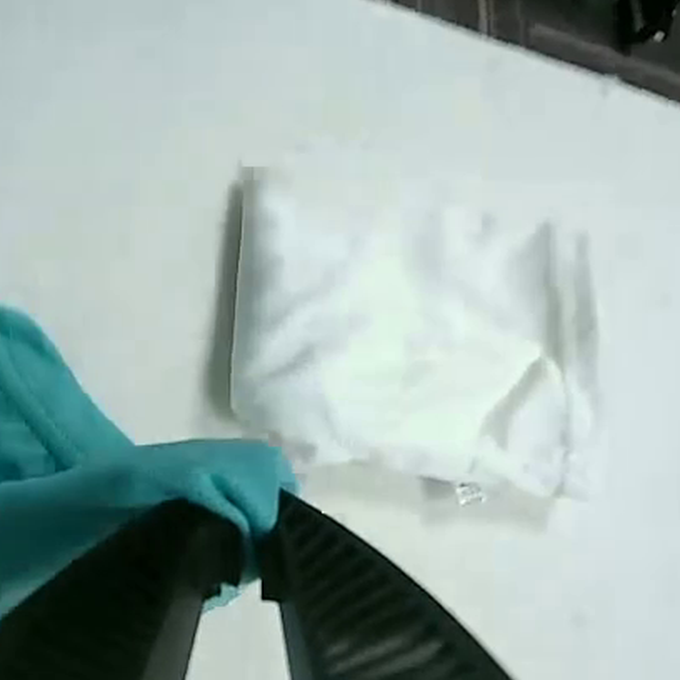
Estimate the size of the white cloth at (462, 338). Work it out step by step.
True span ≈ 15.6 cm
Endpoints: (235, 316), (596, 352)
Span in pixels = √((596 − 235)² + (352 − 316)²) = 363 px
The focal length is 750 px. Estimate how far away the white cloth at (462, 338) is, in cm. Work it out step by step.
Depth = focal length × true span / span in pixels = 750 × 15.6 / 363 = 32.2 cm
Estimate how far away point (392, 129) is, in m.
0.375
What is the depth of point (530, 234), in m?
0.348
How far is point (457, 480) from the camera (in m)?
0.291
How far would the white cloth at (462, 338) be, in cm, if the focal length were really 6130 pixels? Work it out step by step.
Depth = focal length × true span / span in pixels = 6130 × 15.6 / 363 = 263.4 cm
